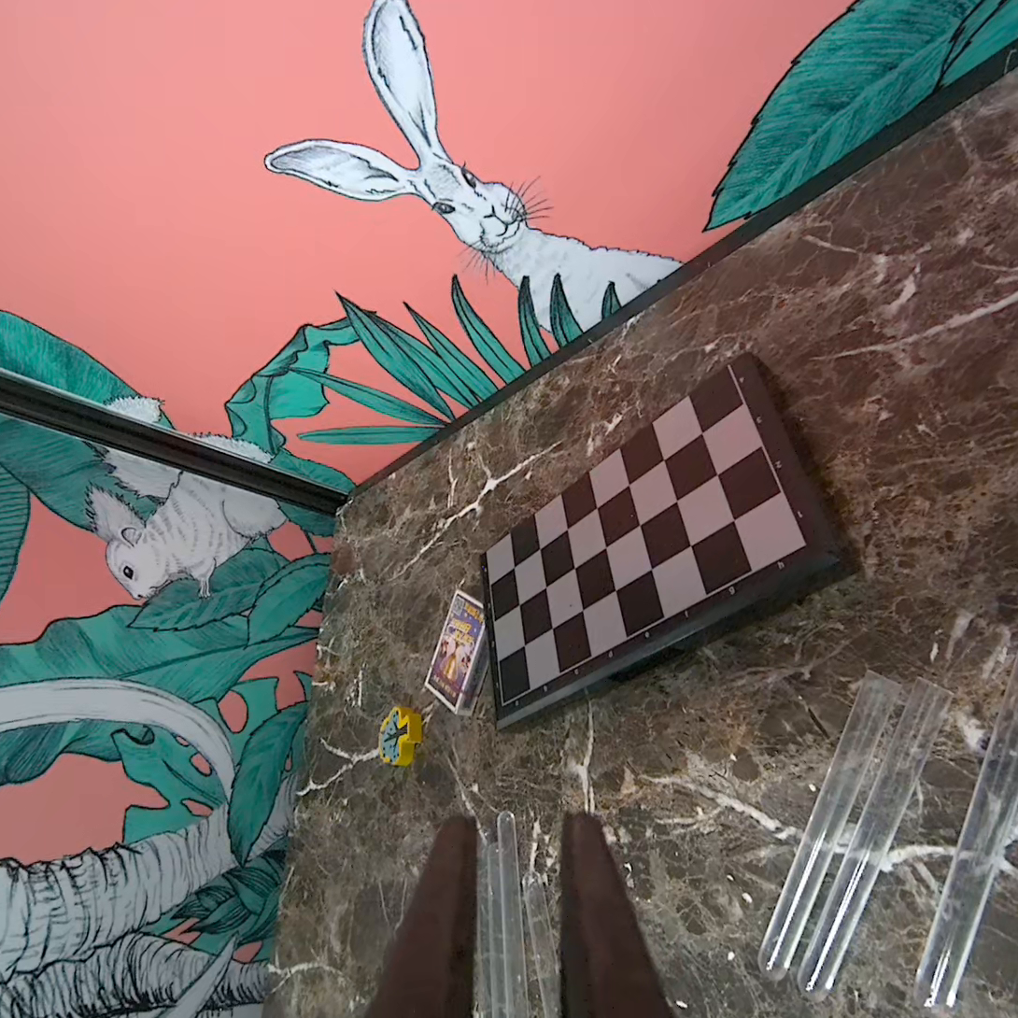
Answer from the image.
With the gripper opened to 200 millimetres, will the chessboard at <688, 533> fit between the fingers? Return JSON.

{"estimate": true}

